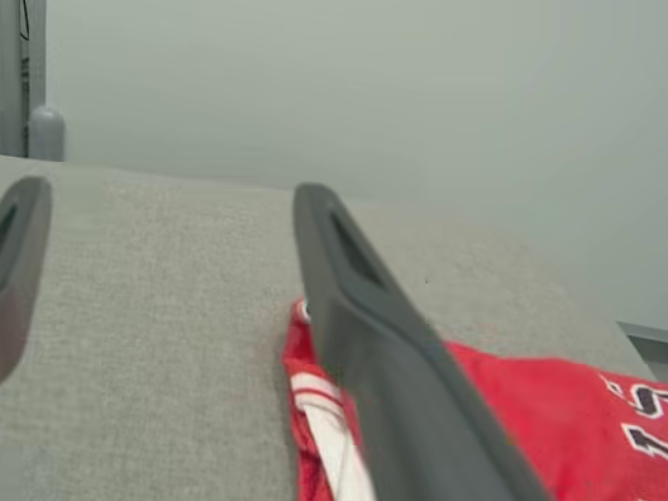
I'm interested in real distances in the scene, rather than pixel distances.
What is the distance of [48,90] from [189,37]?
6.60 inches

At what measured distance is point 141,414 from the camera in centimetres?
25.3

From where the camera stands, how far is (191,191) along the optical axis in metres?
0.40

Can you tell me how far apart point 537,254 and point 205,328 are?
0.820 feet

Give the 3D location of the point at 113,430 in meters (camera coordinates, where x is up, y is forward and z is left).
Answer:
(-0.072, 0.244, 0.087)

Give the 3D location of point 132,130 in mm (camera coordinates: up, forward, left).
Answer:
(131, 651, 219)

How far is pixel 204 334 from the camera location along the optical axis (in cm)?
29.5

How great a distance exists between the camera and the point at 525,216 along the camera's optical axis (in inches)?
30.82

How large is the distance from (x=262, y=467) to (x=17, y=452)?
0.09 meters

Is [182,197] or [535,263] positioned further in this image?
[535,263]

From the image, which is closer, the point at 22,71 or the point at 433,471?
the point at 433,471

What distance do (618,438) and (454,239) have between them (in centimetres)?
17.0

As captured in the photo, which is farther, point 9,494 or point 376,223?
point 376,223

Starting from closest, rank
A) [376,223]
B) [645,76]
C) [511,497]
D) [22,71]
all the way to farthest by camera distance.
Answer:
[511,497] → [376,223] → [22,71] → [645,76]

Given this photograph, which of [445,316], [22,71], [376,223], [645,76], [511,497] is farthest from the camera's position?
[645,76]

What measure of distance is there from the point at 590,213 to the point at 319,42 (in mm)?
379

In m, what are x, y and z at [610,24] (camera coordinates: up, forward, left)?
(0.217, 0.640, -0.259)

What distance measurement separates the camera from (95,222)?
33.6 centimetres

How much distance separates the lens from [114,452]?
0.778 feet

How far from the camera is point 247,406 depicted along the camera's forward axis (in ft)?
0.90

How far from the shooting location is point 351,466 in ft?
0.81

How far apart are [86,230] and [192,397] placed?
0.397ft

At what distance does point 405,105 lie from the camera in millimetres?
672
